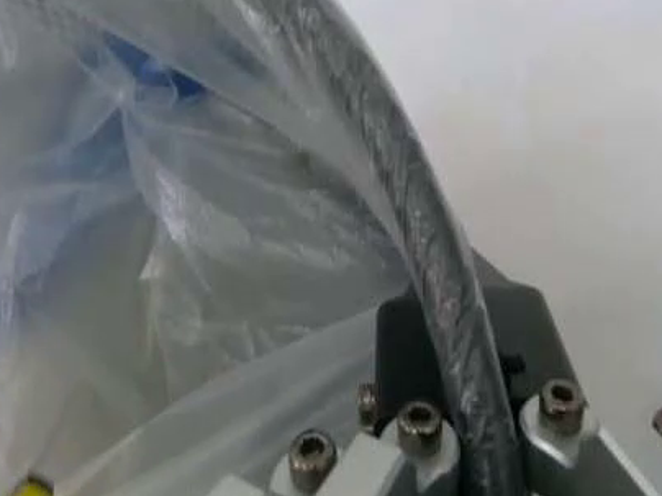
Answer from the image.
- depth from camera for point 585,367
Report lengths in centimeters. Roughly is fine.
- 38 centimeters
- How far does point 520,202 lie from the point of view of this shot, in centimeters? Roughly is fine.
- 35 centimeters
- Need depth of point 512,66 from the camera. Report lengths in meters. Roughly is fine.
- 0.33 meters
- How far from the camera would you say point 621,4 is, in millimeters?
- 303 millimeters
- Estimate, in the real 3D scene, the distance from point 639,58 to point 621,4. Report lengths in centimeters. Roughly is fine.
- 3 centimeters
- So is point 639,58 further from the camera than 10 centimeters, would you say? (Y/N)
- Y
